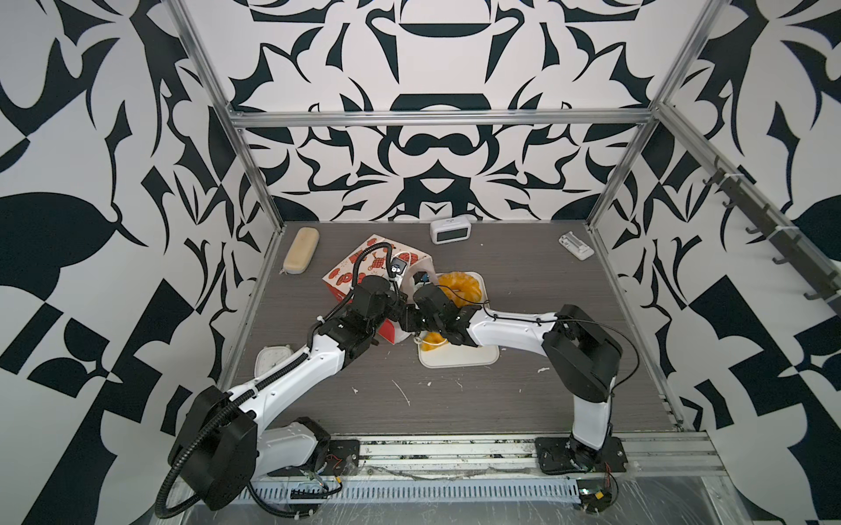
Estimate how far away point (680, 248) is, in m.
0.859
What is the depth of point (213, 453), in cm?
40.4
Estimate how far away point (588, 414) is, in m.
0.582
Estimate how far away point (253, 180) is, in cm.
110.8
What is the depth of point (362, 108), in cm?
94.7
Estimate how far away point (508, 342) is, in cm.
60.4
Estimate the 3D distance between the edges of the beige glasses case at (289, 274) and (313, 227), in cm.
19.0
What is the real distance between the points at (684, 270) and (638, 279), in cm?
17.5
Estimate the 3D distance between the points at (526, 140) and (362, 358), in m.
0.816
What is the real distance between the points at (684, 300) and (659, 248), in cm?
16.6
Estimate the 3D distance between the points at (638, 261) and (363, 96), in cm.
94.5
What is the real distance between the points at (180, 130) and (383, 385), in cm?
78.9
